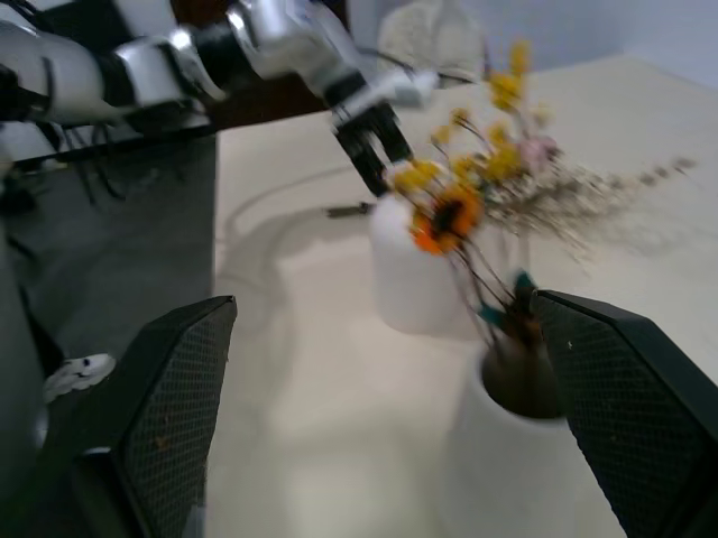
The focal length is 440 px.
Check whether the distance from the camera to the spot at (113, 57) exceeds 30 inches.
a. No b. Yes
a
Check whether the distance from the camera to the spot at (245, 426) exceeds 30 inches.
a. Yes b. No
b
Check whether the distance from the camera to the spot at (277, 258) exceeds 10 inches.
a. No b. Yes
b
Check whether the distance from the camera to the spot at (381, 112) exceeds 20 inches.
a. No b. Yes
a
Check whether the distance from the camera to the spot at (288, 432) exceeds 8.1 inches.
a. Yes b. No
a
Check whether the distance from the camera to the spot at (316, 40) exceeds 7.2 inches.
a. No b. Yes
b
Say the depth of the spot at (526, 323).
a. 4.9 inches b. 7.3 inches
b
